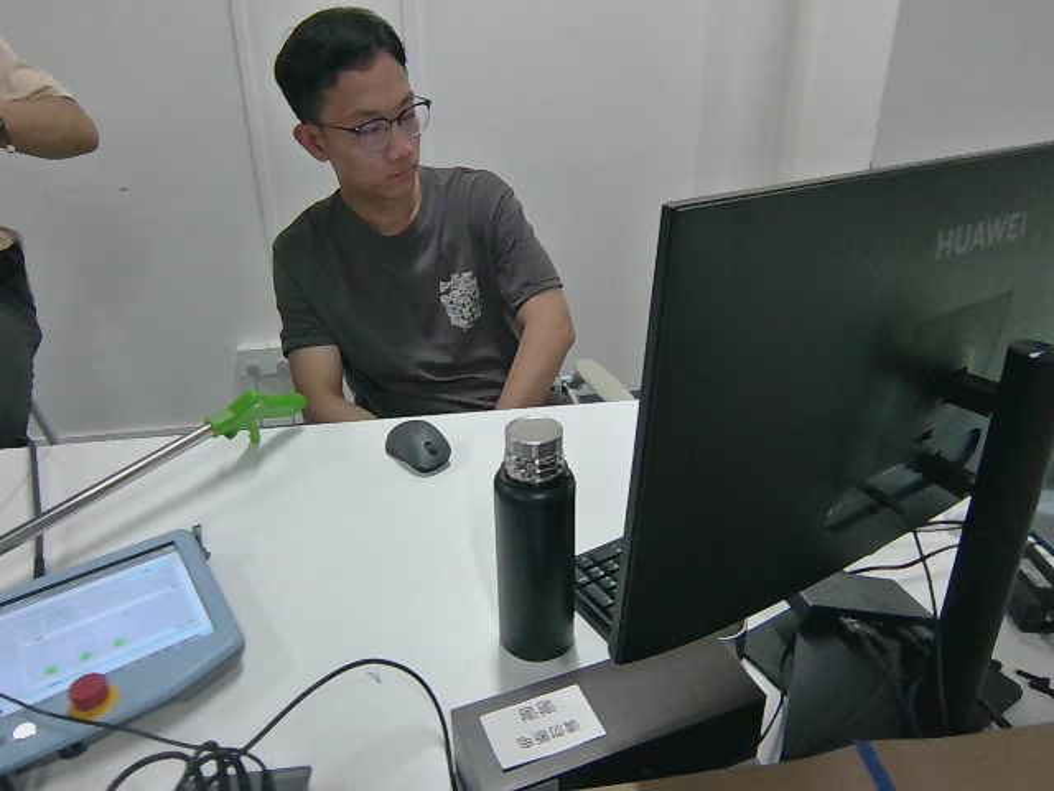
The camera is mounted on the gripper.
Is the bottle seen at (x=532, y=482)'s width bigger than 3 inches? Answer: No
